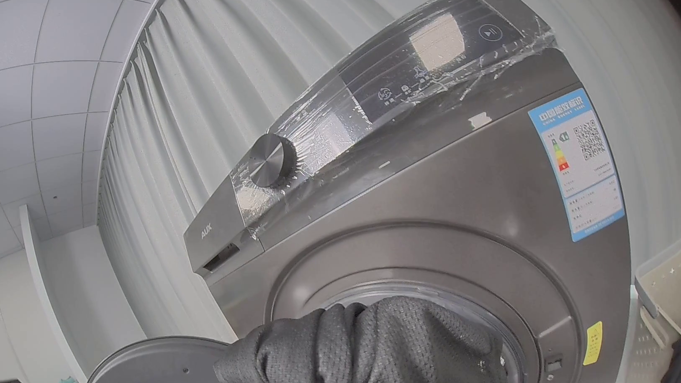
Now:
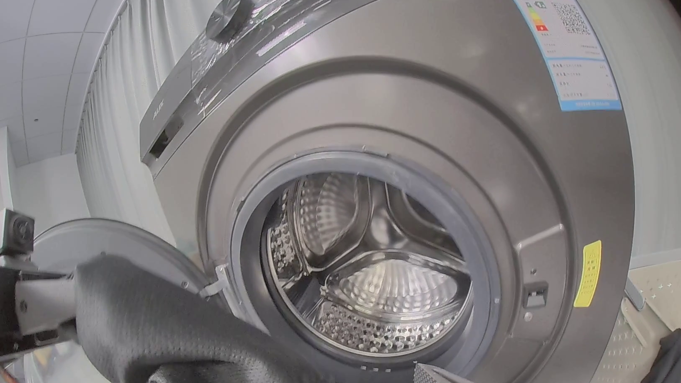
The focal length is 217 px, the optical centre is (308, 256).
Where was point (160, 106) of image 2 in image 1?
[207, 229]
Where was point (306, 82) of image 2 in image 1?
[359, 233]
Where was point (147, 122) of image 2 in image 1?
[193, 236]
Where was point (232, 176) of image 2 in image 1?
[297, 298]
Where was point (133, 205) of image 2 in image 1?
[166, 278]
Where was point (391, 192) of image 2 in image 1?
hidden
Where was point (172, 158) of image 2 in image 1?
[230, 276]
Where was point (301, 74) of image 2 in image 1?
[354, 227]
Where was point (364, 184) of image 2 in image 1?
hidden
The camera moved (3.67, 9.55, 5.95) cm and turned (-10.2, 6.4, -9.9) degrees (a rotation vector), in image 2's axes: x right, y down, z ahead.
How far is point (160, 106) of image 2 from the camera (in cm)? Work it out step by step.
In image 1: (207, 229)
Lens distortion: too large to triangulate
Estimated depth ~ 25.2 cm
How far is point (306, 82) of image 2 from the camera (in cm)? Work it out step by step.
In image 1: (359, 233)
Lens distortion: too large to triangulate
Estimated depth ~ 15.7 cm
